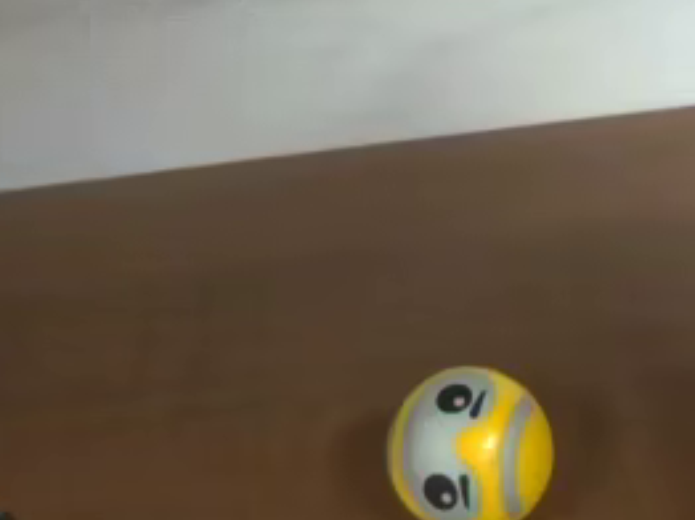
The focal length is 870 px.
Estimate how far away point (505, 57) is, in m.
0.61
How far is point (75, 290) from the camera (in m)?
0.51
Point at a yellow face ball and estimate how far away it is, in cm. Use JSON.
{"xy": [473, 431], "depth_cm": 28.2}
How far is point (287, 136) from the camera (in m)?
0.64
